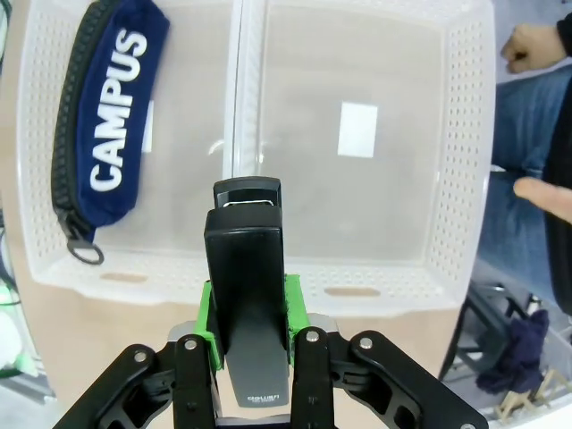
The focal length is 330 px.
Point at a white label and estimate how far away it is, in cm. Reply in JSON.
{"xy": [358, 122], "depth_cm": 29.6}
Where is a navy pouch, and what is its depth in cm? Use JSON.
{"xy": [121, 33], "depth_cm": 22.8}
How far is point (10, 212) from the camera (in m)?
0.312
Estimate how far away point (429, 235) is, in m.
0.320
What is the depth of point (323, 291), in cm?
28.1
